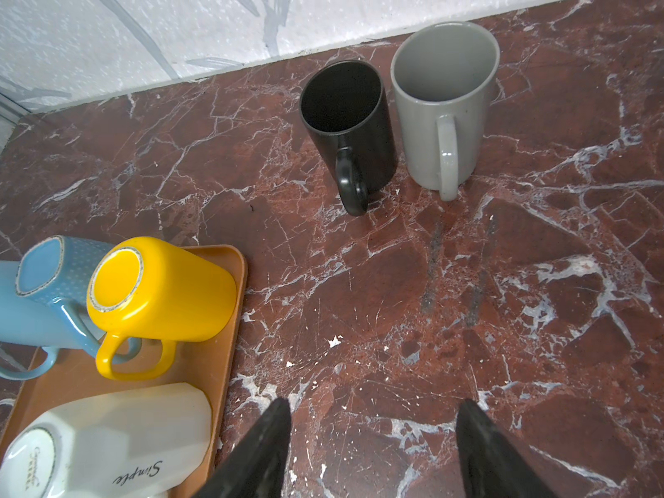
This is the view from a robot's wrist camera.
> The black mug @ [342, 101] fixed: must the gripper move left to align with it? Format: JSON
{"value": true}
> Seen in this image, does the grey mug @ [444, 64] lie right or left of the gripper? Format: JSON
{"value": "right"}
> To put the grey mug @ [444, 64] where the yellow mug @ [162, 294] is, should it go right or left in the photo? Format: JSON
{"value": "left"}
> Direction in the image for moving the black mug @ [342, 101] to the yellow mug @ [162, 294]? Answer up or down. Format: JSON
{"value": "down"}
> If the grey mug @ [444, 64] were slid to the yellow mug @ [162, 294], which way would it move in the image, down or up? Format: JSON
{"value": "down"}
